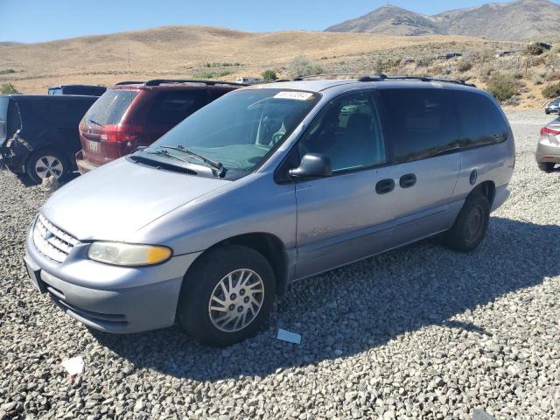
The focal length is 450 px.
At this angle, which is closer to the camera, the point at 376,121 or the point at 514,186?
the point at 376,121

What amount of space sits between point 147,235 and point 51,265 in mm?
771

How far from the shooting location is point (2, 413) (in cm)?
260

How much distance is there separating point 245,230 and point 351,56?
198ft

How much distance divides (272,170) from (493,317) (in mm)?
2207

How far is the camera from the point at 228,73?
53250 mm

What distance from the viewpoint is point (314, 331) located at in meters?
3.48

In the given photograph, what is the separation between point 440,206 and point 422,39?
82.7 m

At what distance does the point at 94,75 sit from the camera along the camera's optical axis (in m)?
57.3

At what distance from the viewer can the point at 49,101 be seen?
8641 millimetres

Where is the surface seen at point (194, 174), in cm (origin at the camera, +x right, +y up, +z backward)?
(-63, 26, -335)

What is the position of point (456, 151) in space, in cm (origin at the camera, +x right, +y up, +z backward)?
(182, 60, -465)

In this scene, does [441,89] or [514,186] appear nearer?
[441,89]

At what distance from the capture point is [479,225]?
16.8 ft

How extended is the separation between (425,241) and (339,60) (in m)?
53.2

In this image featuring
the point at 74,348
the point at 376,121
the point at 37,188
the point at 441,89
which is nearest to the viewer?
the point at 74,348

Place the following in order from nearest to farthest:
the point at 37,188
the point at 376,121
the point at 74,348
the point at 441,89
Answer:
the point at 74,348, the point at 376,121, the point at 441,89, the point at 37,188

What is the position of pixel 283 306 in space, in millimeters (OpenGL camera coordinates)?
(34, -824, -3834)

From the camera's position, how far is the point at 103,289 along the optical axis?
2.74 m

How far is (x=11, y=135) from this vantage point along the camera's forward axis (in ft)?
27.9

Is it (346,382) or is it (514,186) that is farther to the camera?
(514,186)

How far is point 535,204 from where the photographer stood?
7.16m

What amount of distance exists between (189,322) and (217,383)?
0.44m
